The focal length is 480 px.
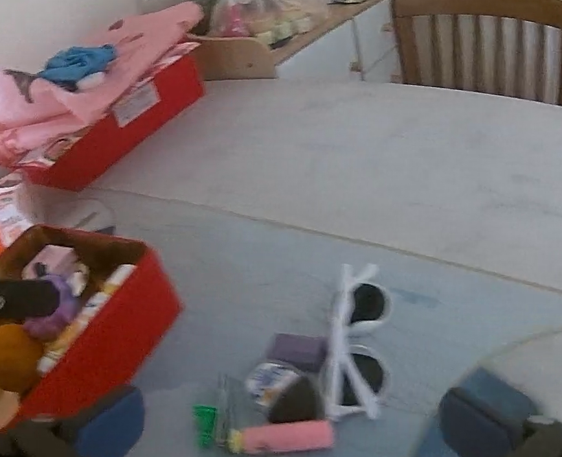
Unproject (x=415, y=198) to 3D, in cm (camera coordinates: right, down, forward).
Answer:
(12.1, -2.9, 42.4)

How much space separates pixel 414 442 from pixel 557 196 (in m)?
0.265

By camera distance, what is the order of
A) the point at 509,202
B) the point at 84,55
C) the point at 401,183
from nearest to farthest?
the point at 509,202, the point at 401,183, the point at 84,55

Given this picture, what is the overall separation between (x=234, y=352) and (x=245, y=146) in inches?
12.12

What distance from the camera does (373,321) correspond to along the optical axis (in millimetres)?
320

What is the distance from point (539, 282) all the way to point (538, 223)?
0.223 ft

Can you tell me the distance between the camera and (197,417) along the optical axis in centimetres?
28.8

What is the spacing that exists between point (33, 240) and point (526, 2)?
1.041 metres

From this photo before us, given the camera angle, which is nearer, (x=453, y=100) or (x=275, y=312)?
(x=275, y=312)

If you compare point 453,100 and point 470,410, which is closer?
point 470,410

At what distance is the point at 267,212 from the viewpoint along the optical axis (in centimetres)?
46.0

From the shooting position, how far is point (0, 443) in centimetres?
7.4

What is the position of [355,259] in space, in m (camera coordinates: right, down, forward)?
(0.059, 0.024, 0.380)

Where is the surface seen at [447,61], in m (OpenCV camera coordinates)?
(0.409, -0.426, 1.111)

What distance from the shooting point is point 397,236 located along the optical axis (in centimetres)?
39.0

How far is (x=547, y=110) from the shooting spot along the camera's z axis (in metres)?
0.496

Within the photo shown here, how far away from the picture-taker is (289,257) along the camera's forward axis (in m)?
0.401

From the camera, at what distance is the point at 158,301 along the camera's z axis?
0.356m

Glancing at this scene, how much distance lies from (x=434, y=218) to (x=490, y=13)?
82.9cm

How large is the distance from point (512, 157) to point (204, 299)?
0.324 m

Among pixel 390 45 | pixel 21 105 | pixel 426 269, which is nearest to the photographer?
pixel 426 269

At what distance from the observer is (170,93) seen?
70.6cm

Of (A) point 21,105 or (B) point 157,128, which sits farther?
(B) point 157,128
